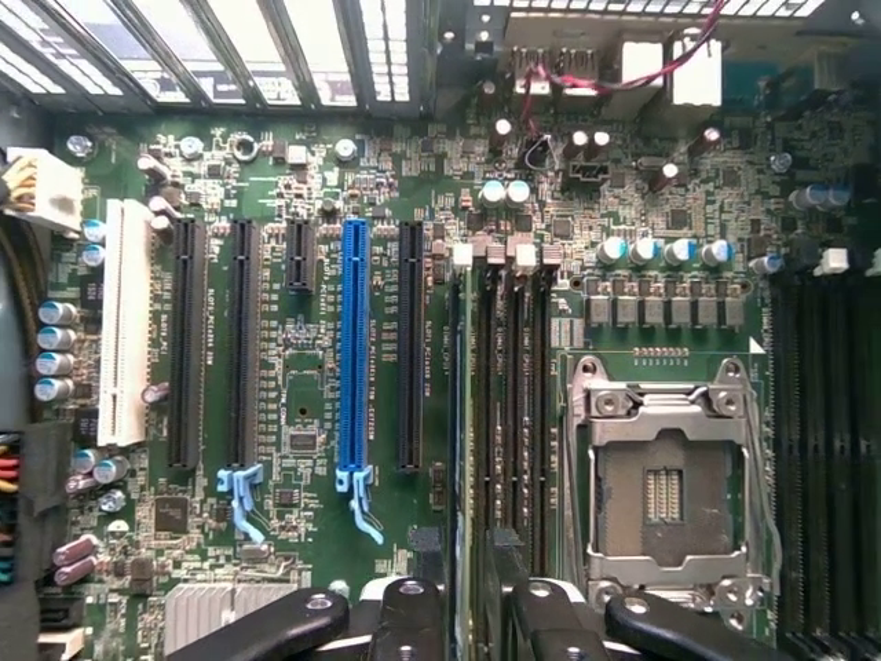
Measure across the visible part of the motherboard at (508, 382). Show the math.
Real span ≈ 27.3 cm
Edge pixels: (36, 391), (772, 377)
Apparent span = √((772 - 36)² + (391 - 377)²) = 736 px
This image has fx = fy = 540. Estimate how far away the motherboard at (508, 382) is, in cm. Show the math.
Distance = focal length × real span / apparent span = 540 × 27.3 / 736 = 20.0 cm
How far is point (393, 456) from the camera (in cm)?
20.2
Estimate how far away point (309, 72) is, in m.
0.18
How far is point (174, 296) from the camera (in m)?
0.19
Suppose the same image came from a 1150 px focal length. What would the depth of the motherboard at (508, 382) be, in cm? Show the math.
Distance = focal length × real span / apparent span = 1150 × 27.3 / 736 = 42.7 cm
